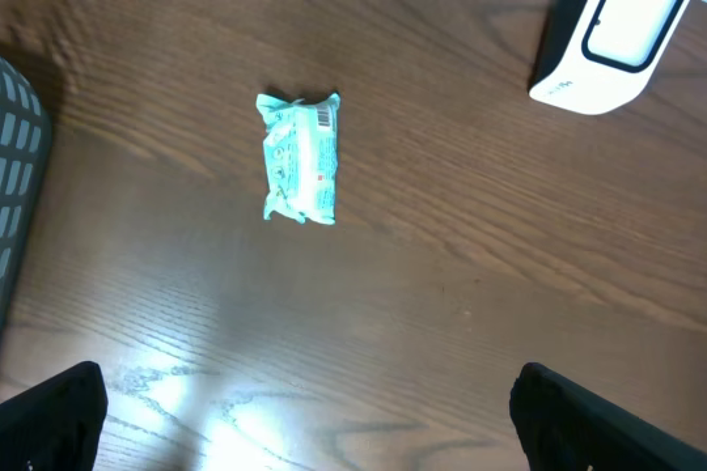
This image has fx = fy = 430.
Of right or left, which half of the picture lacks the white barcode scanner?
Left
Drawing a vertical divider line midway between the white barcode scanner and the teal snack packet at column 303, row 156, which side of it is the teal snack packet at column 303, row 156 on, left or right?
Left
